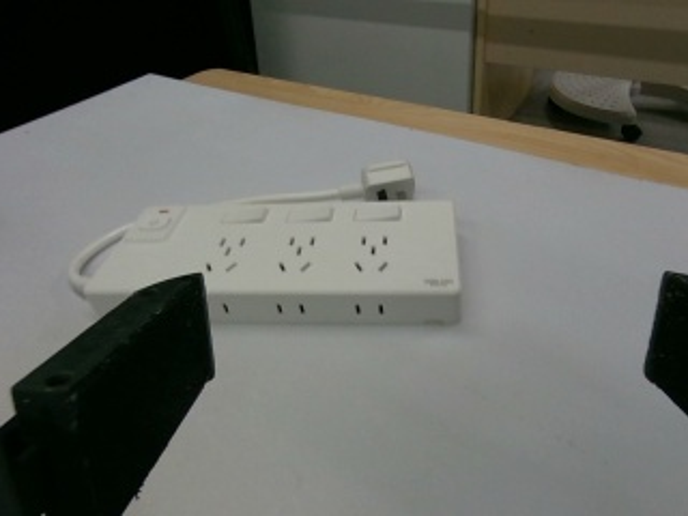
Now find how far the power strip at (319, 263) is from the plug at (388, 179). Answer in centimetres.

8.7 centimetres.

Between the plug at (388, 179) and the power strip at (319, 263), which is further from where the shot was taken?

The plug.

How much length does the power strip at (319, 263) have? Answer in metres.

0.209 metres.

